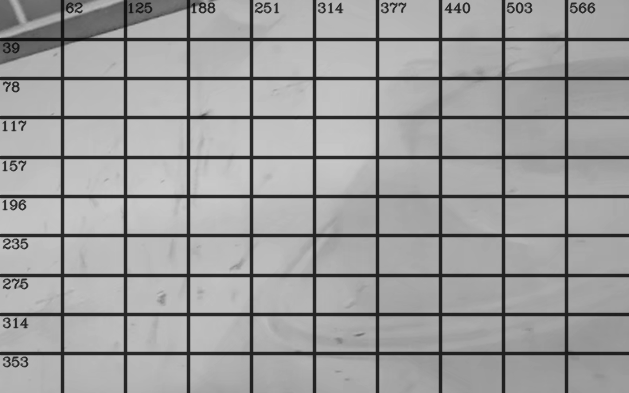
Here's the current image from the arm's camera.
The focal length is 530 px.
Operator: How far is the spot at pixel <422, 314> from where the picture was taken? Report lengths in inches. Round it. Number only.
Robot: 10
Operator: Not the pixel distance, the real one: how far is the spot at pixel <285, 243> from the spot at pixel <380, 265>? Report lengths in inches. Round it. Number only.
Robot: 2
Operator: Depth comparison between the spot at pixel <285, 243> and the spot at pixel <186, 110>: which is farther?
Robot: spot at pixel <186, 110>
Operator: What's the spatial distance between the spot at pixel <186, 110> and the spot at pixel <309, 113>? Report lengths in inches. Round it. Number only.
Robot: 3
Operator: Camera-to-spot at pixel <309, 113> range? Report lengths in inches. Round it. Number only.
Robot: 14
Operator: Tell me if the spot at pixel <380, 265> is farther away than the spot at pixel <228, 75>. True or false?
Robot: False.
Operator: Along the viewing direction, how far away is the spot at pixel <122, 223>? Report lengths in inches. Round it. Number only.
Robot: 12
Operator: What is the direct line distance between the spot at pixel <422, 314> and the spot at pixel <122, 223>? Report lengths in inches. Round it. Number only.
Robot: 7
